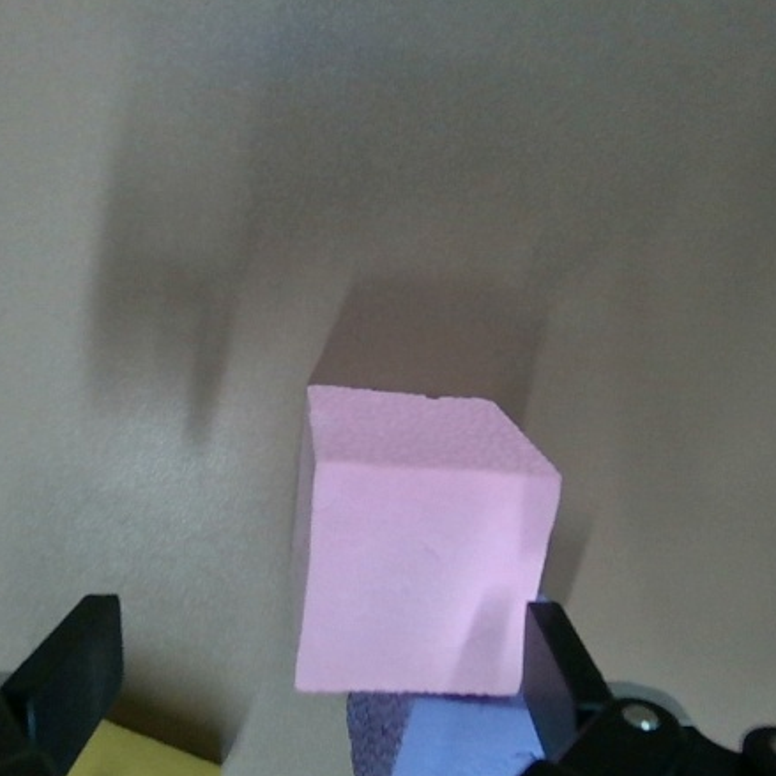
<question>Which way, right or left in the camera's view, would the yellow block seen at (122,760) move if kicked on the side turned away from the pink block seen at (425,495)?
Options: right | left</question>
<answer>right</answer>
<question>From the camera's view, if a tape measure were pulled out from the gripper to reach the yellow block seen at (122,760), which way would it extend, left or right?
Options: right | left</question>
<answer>left</answer>
